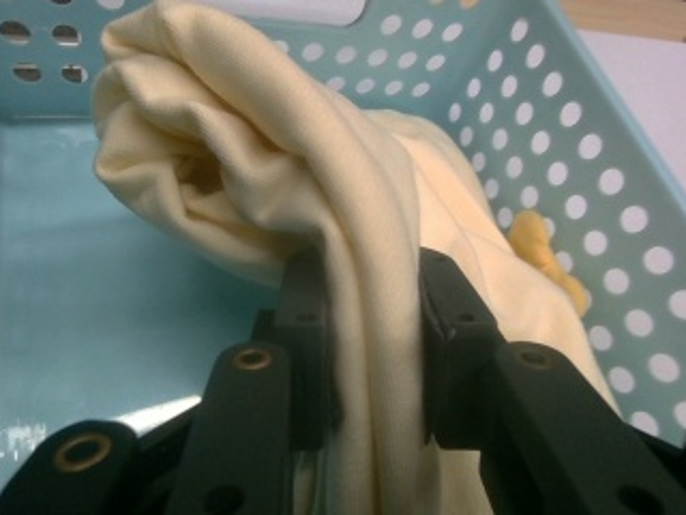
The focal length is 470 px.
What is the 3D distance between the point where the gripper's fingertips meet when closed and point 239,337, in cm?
7.0

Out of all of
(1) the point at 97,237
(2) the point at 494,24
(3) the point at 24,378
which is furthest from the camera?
(2) the point at 494,24

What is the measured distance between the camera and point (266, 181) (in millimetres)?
85

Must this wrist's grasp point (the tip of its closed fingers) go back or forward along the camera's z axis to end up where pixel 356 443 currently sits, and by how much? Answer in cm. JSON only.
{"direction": "back", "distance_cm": 3.0}

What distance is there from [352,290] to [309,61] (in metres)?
0.141

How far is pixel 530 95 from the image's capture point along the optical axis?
18.7 centimetres

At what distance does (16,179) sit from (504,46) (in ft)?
0.651

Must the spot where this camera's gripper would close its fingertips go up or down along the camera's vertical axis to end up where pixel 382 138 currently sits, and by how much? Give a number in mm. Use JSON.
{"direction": "up", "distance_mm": 34}

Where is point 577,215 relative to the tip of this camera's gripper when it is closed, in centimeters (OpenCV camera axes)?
(8.0, -2.3, 5.8)

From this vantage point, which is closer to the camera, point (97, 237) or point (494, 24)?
point (97, 237)

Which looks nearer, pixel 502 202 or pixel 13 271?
pixel 13 271

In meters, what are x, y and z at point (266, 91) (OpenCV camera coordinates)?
(-0.014, -0.030, 0.083)

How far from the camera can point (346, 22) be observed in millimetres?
184

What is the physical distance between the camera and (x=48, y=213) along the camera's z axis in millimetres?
161

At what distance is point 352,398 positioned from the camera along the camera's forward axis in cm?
8.4

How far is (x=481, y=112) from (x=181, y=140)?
6.18 inches

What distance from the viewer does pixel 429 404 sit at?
8.1 cm

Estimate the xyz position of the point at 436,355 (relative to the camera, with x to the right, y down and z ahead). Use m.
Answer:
(0.016, 0.016, 0.079)

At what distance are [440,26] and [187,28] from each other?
0.472 ft

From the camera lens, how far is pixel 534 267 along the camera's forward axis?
0.180 meters

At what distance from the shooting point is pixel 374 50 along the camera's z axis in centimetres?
19.8

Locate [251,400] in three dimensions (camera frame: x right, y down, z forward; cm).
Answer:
(-1.2, 1.9, 6.1)

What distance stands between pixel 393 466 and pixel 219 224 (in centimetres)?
5.7

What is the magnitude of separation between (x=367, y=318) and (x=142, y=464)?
0.138ft

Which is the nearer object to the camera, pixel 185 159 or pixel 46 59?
pixel 185 159

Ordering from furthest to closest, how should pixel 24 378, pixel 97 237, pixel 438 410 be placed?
pixel 97 237
pixel 24 378
pixel 438 410

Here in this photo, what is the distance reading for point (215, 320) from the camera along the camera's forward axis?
0.544ft
